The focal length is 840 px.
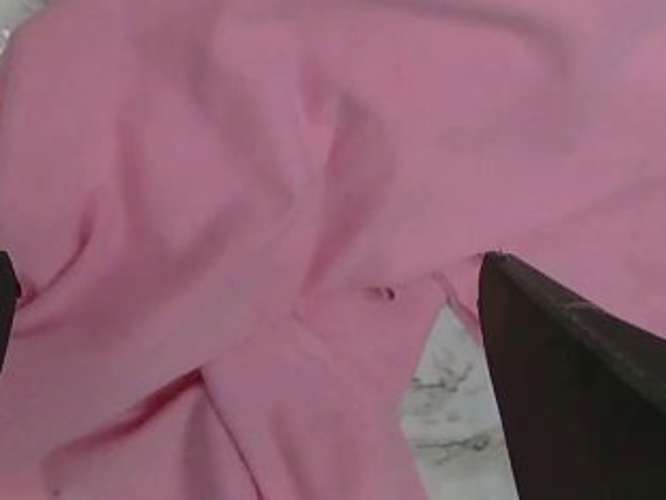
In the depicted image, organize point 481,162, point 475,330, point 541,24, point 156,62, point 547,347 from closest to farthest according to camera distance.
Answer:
point 547,347 < point 156,62 < point 541,24 < point 481,162 < point 475,330

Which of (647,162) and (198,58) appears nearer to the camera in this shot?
(198,58)

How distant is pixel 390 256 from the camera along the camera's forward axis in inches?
11.78

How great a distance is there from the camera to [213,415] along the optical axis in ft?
0.92

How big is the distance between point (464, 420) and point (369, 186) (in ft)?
0.35

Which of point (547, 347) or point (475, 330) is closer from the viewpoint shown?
point (547, 347)

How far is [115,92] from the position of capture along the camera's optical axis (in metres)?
0.25

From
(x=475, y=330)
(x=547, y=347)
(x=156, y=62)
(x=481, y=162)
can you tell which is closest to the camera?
(x=547, y=347)

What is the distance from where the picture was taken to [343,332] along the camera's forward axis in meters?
0.31

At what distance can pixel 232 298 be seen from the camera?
273mm

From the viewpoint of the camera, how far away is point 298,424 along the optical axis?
11.38 inches

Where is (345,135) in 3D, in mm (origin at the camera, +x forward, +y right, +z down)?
(276, 4, -38)

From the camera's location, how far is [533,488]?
5.00 inches

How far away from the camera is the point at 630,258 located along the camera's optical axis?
13.97 inches

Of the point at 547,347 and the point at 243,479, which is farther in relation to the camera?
the point at 243,479

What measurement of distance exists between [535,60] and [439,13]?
4.0cm

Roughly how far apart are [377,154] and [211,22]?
71mm

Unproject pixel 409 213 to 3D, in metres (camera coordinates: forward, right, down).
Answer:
(0.296, 0.027, -0.013)

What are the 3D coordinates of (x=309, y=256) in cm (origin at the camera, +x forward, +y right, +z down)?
(29.5, -0.9, 0.2)

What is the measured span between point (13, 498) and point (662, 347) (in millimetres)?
230

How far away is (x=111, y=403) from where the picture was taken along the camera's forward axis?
267 millimetres

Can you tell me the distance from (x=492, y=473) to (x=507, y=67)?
6.32 inches
